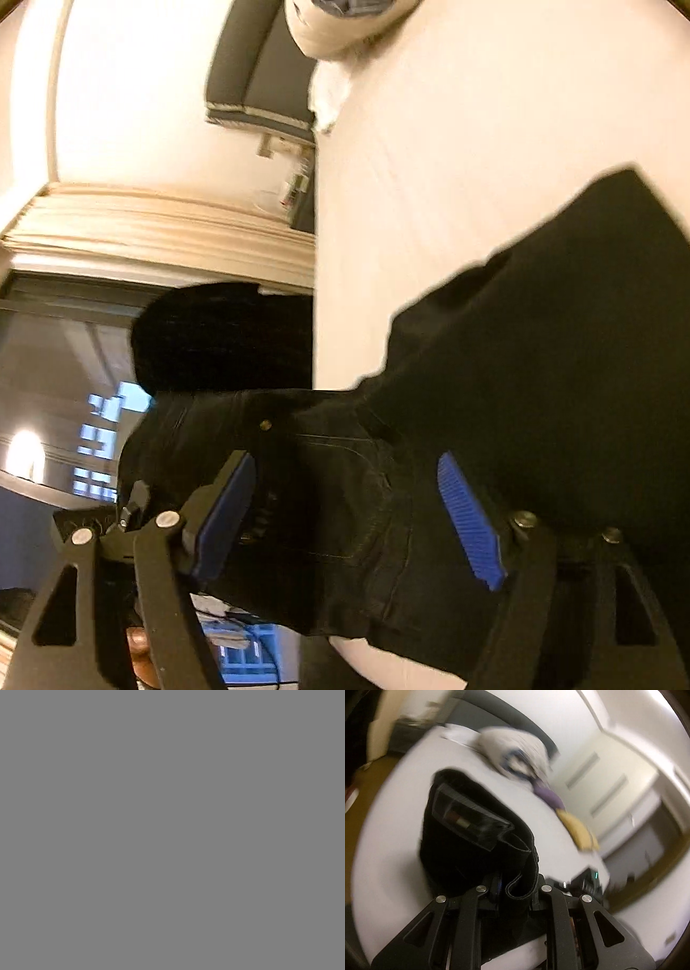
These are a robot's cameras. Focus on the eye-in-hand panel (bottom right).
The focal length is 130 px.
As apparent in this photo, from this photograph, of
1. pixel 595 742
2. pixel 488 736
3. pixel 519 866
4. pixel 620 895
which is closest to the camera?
pixel 519 866

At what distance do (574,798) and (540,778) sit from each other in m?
1.725

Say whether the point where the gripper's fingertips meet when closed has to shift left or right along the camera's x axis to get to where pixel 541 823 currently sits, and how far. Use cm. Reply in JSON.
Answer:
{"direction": "right", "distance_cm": 20.5}

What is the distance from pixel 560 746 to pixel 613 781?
135.2cm

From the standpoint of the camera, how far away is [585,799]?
2.607 m

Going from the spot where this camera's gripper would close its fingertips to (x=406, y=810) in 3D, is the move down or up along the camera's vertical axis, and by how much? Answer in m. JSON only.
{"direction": "up", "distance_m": 0.103}

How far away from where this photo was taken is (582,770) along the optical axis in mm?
2608

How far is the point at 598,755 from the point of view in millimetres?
2320

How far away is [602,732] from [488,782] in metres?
3.445

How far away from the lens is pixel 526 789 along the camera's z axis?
4.352ft

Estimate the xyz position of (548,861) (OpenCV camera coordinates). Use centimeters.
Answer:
(18.6, 16.8, 68.3)

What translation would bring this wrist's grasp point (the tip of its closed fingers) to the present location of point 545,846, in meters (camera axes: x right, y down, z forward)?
(0.183, 0.059, 0.639)

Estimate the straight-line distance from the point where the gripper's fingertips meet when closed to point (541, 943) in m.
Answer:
0.414

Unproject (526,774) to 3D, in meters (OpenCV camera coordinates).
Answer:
(0.127, -0.550, 1.248)

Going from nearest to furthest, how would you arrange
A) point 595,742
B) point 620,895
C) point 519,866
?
point 519,866 → point 620,895 → point 595,742

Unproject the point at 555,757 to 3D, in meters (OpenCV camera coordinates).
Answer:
(0.847, -1.463, 2.321)

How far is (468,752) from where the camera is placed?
109.0 centimetres

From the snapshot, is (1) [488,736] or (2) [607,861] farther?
(2) [607,861]

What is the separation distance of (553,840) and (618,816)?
2.271 meters

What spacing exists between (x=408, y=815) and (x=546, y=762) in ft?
5.140

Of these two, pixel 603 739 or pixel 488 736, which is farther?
pixel 603 739

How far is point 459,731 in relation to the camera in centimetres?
115.9

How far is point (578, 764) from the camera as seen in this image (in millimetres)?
2653

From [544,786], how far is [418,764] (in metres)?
1.342

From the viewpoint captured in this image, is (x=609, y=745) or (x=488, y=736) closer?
(x=488, y=736)

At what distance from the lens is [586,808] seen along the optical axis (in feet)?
8.536

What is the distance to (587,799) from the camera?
257.6cm
